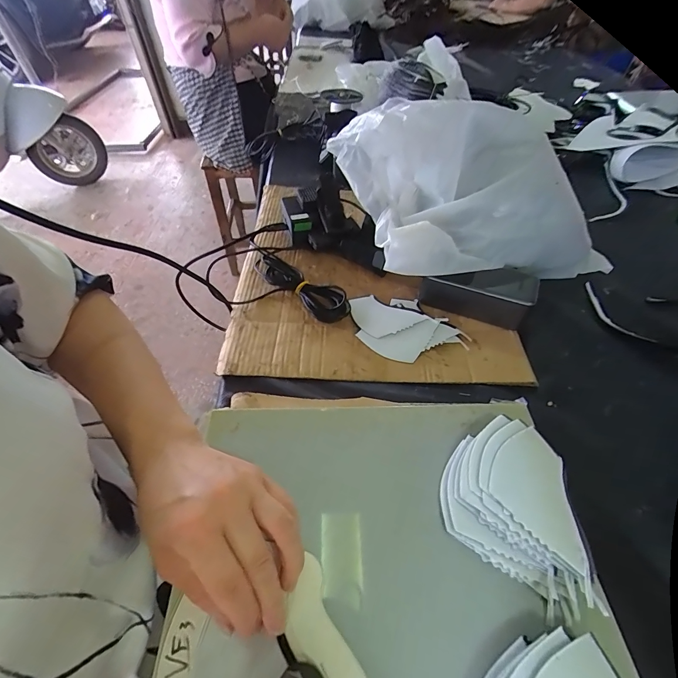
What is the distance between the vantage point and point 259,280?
1.556 feet

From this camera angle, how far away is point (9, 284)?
0.776 ft

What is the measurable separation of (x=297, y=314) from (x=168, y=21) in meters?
0.972

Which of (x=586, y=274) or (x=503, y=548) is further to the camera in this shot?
(x=586, y=274)

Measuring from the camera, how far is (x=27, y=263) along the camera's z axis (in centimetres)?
24.7

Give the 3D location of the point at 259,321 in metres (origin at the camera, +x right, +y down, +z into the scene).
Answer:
(-0.100, -0.023, 0.435)

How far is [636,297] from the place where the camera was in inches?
19.23

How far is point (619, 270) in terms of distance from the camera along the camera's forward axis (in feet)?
1.690

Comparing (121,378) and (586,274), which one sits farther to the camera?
(586,274)

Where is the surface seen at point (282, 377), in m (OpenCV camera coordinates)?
(-0.062, 0.042, 0.381)

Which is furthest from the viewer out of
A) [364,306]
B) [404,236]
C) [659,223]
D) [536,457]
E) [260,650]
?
[659,223]

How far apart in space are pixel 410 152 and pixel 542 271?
0.242 metres

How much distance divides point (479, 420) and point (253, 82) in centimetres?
122.1

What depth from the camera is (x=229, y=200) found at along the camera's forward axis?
1510 mm

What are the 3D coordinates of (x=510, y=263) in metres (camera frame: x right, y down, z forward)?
(0.217, -0.095, 0.437)

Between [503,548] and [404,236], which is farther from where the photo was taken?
[404,236]

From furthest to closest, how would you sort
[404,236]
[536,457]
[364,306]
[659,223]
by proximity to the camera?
[659,223]
[364,306]
[404,236]
[536,457]

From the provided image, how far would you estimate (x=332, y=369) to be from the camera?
0.386 meters

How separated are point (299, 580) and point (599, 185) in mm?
791

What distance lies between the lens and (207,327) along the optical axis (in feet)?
4.300

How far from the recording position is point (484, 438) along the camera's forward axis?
0.277 m

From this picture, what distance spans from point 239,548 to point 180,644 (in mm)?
75

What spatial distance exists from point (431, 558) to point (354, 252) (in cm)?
38.6
